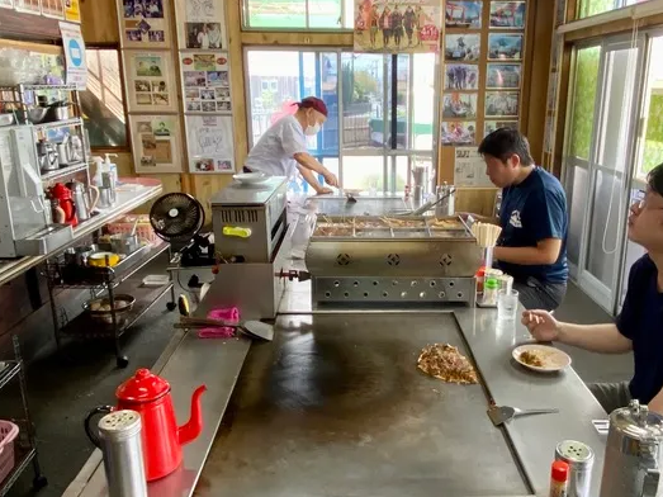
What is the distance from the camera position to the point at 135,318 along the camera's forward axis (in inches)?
170

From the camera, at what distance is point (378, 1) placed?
5.58 metres

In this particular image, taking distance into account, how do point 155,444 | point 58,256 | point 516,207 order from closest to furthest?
1. point 155,444
2. point 516,207
3. point 58,256

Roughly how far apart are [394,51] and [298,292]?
3.83 meters

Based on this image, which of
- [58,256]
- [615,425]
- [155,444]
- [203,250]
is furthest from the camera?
[58,256]

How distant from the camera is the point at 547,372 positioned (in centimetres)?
175

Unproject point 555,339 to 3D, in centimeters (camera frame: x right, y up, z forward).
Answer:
(74, -30, 193)

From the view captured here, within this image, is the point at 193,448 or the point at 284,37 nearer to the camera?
the point at 193,448

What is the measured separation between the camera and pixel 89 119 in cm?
600

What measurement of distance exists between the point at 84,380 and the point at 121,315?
2.07 feet

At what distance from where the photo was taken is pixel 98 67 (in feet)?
19.3

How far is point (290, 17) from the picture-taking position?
5.68 metres

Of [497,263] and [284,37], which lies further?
[284,37]

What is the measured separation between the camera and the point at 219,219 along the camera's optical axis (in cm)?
203

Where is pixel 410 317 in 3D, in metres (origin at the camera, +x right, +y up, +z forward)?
(0.30, -0.26, 2.24)

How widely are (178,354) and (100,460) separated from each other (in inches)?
22.4

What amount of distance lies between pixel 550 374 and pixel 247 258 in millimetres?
1052

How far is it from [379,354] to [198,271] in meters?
0.74

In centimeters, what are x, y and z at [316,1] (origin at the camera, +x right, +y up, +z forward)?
(-12, 227, 562)

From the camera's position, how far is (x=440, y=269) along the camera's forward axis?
223cm

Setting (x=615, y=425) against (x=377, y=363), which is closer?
(x=615, y=425)

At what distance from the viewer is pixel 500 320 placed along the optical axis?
2157 millimetres

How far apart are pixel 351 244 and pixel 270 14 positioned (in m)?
4.13
